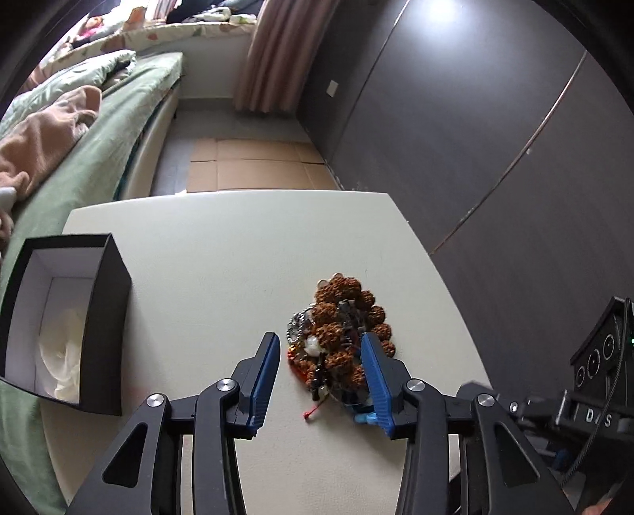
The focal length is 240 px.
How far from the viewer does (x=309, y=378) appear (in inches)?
6.37

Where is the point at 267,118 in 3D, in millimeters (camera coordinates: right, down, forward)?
(-337, -1026, 1330)

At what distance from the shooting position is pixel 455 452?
0.16 m

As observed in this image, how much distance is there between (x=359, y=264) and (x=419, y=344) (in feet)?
0.34

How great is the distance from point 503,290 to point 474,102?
506mm

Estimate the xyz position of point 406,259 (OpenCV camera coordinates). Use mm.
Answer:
(104, -19, 277)

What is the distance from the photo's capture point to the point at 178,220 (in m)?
0.21

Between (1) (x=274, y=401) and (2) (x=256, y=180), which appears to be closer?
(1) (x=274, y=401)

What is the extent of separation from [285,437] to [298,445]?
1.1 centimetres

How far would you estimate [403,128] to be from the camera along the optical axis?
27.06 inches

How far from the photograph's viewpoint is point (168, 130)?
991mm

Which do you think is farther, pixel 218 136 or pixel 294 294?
pixel 218 136

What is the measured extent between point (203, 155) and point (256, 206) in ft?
3.19

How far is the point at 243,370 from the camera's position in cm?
8.7

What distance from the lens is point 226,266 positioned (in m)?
0.20

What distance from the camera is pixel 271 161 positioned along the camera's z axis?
1.06 m

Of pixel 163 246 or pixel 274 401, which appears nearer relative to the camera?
pixel 274 401
